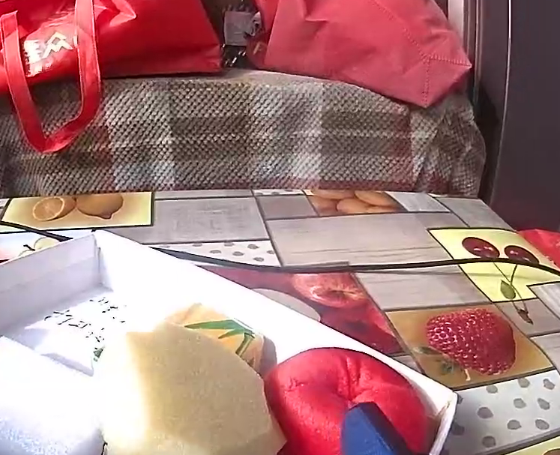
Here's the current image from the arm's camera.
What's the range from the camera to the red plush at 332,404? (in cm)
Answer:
Somewhere near 15.9 centimeters.
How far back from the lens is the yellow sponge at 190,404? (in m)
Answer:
Close to 0.128 meters.
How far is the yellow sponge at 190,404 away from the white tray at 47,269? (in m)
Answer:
Estimated: 0.188 meters.
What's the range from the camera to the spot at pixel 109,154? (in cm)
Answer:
Depth: 57.6 centimeters.
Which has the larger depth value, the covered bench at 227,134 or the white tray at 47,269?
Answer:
I think the covered bench.
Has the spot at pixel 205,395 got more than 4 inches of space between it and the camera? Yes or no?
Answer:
Yes.
